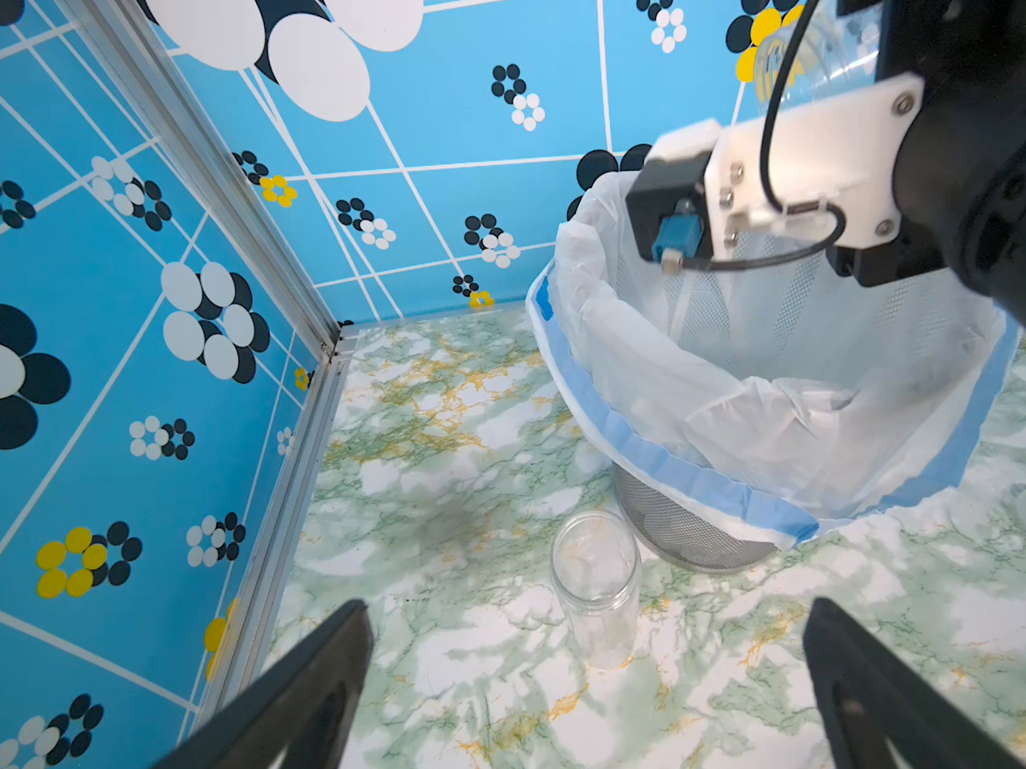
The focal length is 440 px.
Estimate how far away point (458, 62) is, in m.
0.472
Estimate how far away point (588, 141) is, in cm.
54.9
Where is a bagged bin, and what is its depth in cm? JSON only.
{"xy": [788, 397], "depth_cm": 19.3}
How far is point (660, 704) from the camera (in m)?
0.352
